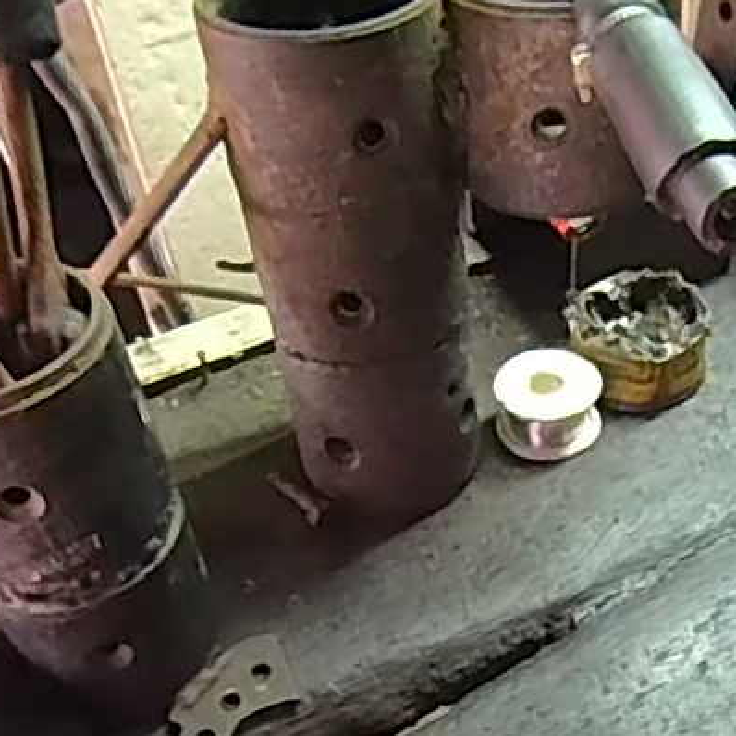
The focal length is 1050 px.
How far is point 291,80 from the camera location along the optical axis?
385 mm

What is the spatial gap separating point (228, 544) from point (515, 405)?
0.512 feet

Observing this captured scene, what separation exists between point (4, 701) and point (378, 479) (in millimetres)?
182

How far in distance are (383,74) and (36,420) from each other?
16.7 cm

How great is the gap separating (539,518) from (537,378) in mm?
78

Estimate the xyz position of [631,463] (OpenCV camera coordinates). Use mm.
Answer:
(133, 48, 518)

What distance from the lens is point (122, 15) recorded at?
671 mm

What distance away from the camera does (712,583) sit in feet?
1.500

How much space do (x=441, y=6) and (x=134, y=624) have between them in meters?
0.255

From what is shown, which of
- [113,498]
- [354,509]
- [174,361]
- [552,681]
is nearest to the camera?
[113,498]

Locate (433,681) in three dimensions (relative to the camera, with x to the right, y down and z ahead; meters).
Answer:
(0.029, 0.139, 0.454)

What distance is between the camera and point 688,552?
477 millimetres

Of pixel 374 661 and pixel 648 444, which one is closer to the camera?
pixel 374 661

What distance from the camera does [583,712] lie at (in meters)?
0.418

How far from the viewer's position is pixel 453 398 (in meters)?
0.490

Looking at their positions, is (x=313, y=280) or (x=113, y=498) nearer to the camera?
(x=113, y=498)

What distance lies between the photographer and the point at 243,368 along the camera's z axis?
61.5cm

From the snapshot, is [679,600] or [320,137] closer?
[320,137]

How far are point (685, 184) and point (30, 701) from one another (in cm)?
31.7

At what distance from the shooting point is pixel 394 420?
1.568 ft

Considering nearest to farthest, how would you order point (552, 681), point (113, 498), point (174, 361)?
point (113, 498) < point (552, 681) < point (174, 361)

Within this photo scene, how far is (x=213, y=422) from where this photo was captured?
590mm

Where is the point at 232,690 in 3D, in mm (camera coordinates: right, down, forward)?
(-57, 136, 441)
